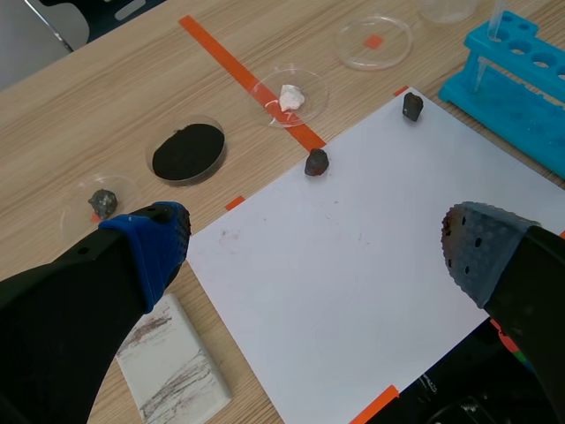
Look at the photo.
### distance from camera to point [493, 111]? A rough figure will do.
Around 13 in.

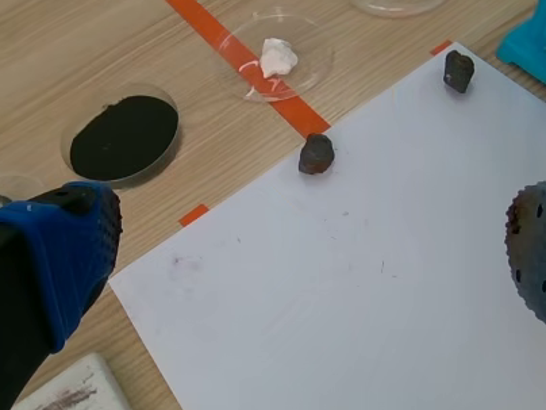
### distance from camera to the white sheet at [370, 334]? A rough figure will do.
Around 11 in.

